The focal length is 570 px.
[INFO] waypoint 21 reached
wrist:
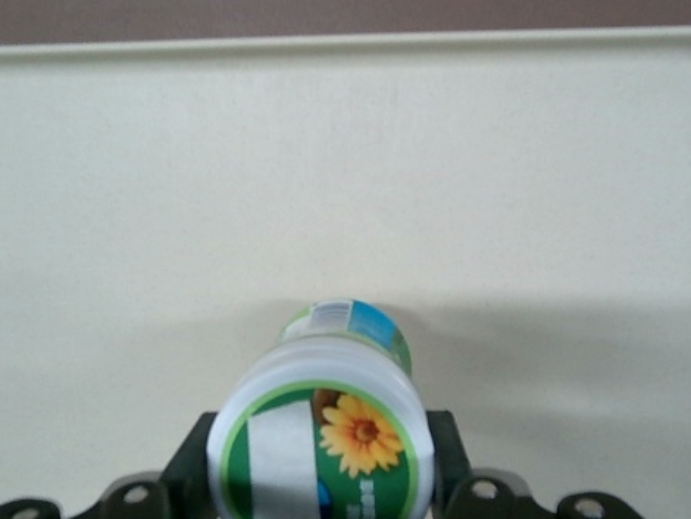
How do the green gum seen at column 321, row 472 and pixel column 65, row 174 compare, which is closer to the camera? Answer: The green gum seen at column 321, row 472.
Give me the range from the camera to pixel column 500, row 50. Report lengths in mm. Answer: Roughly 225 mm.
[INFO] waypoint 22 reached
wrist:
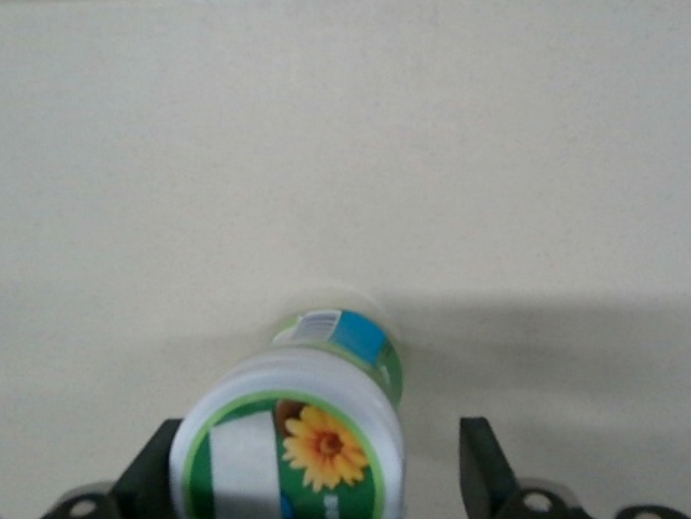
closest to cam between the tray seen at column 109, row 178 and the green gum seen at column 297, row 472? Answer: The green gum.
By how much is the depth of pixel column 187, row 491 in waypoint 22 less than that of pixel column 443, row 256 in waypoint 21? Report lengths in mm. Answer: 110 mm.
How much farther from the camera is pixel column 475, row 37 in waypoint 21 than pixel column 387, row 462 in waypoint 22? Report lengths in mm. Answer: 100 mm.
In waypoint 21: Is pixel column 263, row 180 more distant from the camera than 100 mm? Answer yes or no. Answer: Yes.
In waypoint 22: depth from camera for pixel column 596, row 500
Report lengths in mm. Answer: Roughly 207 mm.
